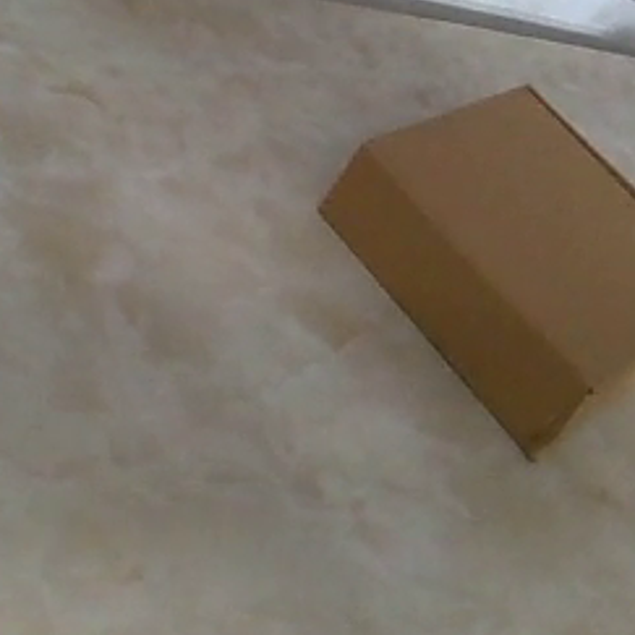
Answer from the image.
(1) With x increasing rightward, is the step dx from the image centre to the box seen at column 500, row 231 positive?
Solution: Yes.
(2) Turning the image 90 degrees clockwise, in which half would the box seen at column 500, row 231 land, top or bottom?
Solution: Bottom.
